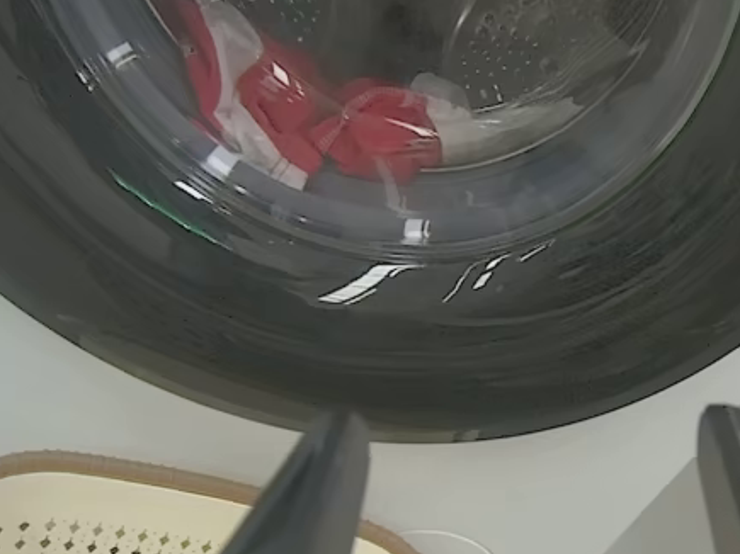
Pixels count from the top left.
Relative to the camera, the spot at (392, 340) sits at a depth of 0.436 metres.
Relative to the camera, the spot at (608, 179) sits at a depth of 0.416 metres.
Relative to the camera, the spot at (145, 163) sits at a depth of 0.430 metres.
